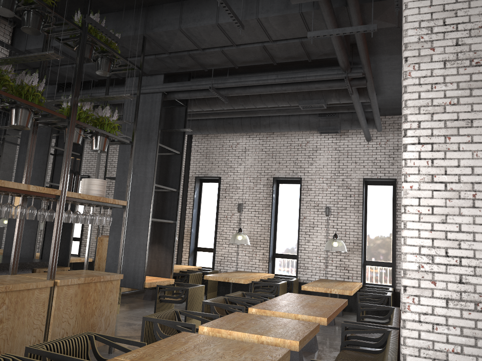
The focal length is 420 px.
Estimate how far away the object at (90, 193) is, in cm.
565.7
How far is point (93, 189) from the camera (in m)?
5.646
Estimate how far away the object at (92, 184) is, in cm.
567.5
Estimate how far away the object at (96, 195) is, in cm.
565.5
